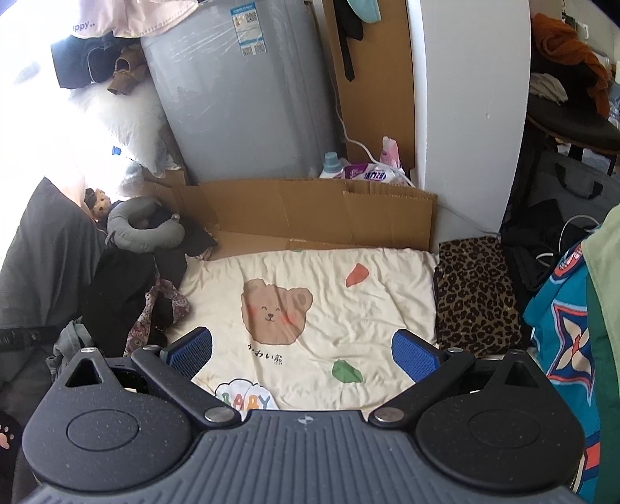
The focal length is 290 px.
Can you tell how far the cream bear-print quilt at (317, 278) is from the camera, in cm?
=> 80
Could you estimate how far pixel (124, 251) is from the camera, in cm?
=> 80
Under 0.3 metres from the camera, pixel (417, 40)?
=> no
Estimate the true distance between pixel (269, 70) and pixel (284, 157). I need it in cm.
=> 26
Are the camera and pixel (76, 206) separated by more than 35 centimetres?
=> yes
